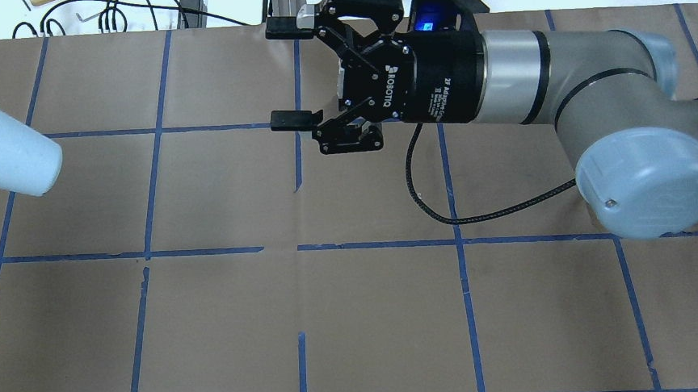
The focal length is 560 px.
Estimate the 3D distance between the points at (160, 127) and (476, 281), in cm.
58.9
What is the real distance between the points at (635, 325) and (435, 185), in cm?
35.1
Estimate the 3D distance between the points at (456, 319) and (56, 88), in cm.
81.5
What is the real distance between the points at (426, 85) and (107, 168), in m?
0.67
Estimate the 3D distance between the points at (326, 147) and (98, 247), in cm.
51.8
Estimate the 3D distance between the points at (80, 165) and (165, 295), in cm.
29.7
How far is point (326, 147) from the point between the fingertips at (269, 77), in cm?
8.5
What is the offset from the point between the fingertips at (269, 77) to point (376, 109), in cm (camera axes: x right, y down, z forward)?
9.3, 2.5, 1.0
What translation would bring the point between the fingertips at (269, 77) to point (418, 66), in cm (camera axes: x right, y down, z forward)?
11.8, 0.5, -4.2
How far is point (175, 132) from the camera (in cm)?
98.9
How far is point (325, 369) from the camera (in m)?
0.80
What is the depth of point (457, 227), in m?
0.88
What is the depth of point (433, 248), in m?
0.87
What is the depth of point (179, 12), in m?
1.18
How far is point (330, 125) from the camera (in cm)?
50.6
